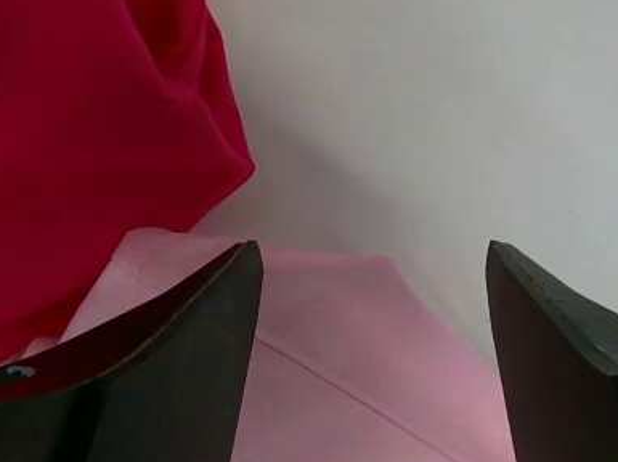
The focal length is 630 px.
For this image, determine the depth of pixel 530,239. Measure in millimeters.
Maybe 228mm.

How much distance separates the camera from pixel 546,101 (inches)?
Maybe 9.2in.

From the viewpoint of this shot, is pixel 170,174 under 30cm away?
yes

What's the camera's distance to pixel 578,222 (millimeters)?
232mm.

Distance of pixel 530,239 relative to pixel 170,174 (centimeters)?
The distance is about 13.3cm.

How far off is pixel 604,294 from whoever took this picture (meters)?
I'd estimate 0.232m.

